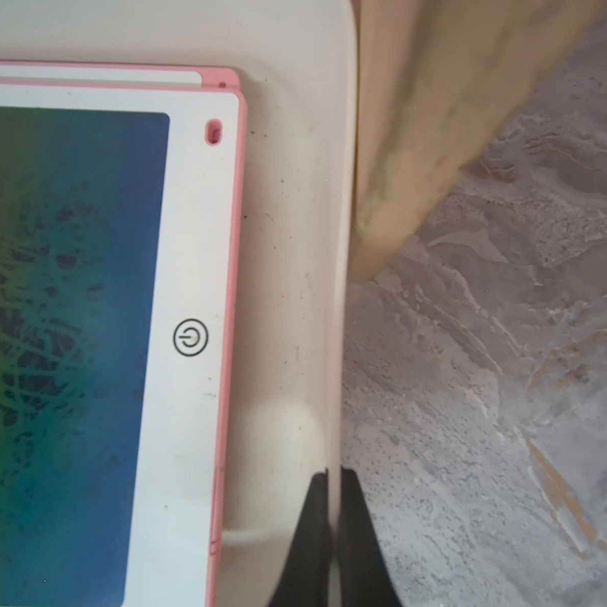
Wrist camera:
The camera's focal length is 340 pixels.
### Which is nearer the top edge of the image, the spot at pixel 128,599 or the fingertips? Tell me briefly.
The fingertips are closer to the top edge than the spot at pixel 128,599.

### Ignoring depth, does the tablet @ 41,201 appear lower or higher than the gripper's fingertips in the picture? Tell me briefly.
The tablet @ 41,201 is higher in the picture.

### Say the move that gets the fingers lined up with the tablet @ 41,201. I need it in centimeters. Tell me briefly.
Move 10.2 cm to the left and 6.3 cm up to align with the tablet @ 41,201.

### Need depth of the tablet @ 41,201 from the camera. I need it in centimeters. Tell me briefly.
The camera is 11.9 cm from the tablet @ 41,201.

